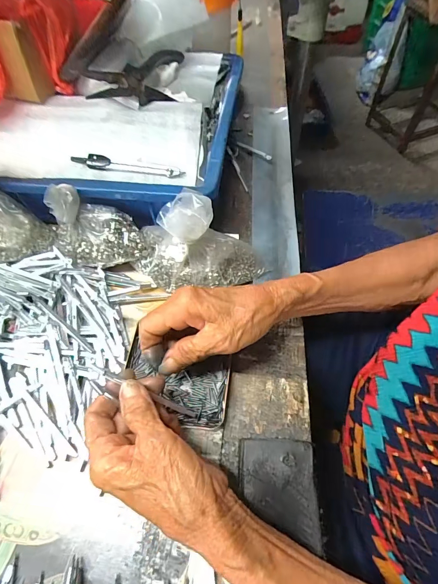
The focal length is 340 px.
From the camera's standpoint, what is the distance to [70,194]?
0.326m

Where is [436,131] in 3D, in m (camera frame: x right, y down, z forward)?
(0.947, -0.698, 1.461)

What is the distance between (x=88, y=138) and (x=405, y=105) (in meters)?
1.800

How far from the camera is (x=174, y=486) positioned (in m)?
0.189

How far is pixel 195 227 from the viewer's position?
278 millimetres

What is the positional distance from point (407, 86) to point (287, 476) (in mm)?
2022

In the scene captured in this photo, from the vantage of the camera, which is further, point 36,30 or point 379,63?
point 379,63

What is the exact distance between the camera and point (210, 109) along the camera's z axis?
1.386ft

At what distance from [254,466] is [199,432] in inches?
2.06

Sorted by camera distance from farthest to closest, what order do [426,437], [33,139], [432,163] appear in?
[432,163] → [33,139] → [426,437]

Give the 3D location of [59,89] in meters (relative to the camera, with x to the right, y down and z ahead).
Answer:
(-0.183, -0.232, 0.384)

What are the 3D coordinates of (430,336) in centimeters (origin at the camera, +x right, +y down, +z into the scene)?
(16.5, 3.4, 26.2)

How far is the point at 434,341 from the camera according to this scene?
0.825 ft

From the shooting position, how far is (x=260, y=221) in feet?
1.330

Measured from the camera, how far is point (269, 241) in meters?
0.384

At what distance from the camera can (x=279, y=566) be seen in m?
0.188

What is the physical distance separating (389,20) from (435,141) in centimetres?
60.8

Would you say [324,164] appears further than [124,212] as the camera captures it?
Yes

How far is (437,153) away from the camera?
4.672 feet

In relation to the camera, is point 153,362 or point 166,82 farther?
point 166,82

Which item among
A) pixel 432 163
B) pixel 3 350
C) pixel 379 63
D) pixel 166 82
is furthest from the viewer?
pixel 379 63

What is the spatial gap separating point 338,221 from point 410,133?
747 mm

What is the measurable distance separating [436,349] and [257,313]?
133 millimetres
